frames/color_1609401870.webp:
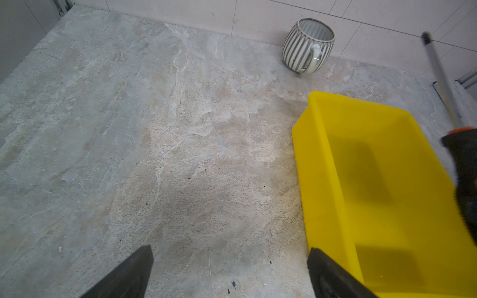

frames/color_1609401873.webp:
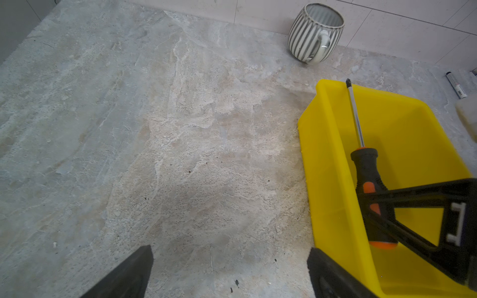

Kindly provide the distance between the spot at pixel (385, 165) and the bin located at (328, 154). Approx. 17.0 centimetres
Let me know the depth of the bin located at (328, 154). Approx. 18.8 centimetres
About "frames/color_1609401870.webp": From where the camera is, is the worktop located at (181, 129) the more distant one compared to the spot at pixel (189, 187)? Yes
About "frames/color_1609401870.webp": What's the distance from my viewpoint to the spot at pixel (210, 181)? Approx. 22.5 centimetres
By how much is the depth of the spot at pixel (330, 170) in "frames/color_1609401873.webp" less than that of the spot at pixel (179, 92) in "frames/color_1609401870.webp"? 10.8 centimetres
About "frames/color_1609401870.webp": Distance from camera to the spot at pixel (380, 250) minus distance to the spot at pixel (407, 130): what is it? Approx. -3.7 centimetres
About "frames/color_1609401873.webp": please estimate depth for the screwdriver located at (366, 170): Approx. 19.8 centimetres
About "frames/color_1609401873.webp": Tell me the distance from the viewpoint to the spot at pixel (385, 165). Approx. 27.6 centimetres
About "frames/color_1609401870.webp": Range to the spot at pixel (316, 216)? Approx. 19.5 centimetres
